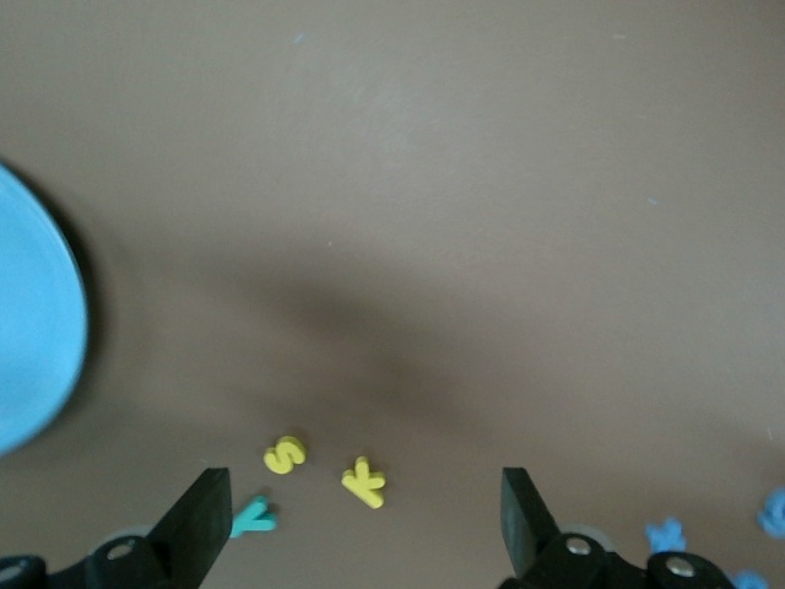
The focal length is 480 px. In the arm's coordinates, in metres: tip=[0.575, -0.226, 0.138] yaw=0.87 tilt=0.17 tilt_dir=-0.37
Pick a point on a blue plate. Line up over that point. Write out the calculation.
Blue plate: pixel (42, 288)
Where the gripper would land: (367, 340)
Error right in the image ≈ -0.194 m
Error up in the image ≈ 0.043 m
Image right, in the arm's axes = (cos(yaw), sin(yaw)) = (cos(0.87), sin(0.87)) = (0.645, 0.764)
Image up, in the arm's axes = (-sin(yaw), cos(yaw)) = (-0.764, 0.645)
Move = error right × image right + error up × image up = -0.194 × (0.645, 0.764) + 0.043 × (-0.764, 0.645) = (-0.158, -0.120) m
Target = tip + move = (0.575, -0.226) + (-0.158, -0.120) = (0.417, -0.346) m
Length of the move = √((-0.158)² + (-0.120)²) = 0.198 m
Lined up to begin with (within 0.02 m)? 0.198 ≥ 0.02, so no
